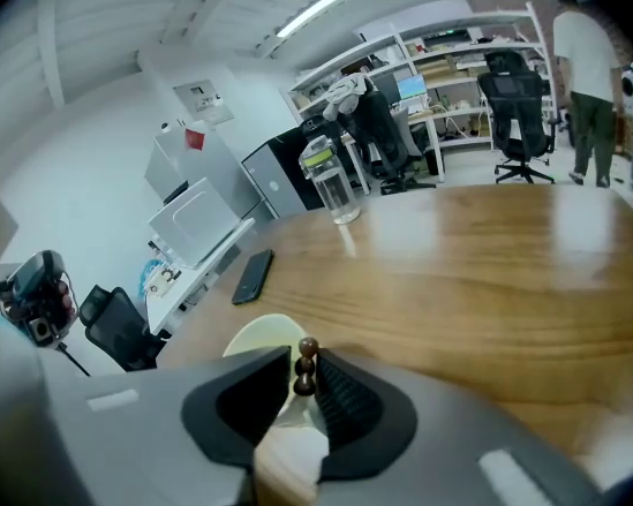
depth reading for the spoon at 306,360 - 97 mm
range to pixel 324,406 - 81 mm
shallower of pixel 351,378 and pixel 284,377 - pixel 351,378
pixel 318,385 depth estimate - 91 mm
